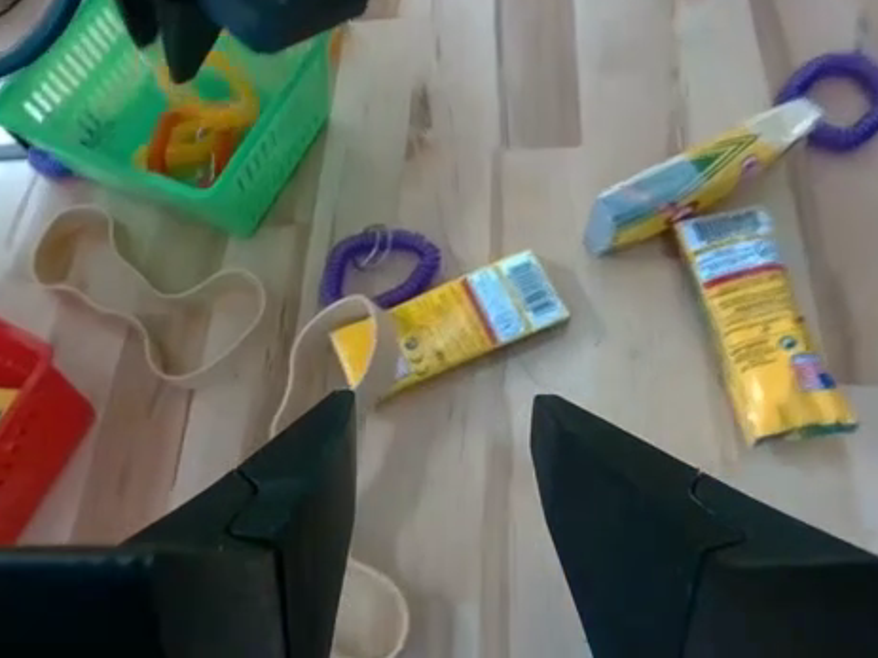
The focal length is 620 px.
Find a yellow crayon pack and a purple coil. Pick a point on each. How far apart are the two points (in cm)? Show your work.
Yellow crayon pack: at (787, 399), depth ≈ 21.4 cm
Purple coil: at (850, 67), depth ≈ 28.4 cm
Difference across the image ≈ 16.5 cm
Depth difference = 28.4 - 21.4 = 7.0 cm
Total distance = √(difference across the image² + depth difference²) = √(16.5² + 7.0²) = 17.9 cm
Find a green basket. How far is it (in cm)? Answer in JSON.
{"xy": [80, 101], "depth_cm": 34.4}
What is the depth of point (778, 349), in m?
0.220
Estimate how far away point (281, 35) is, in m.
0.197
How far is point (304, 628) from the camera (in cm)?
7.0
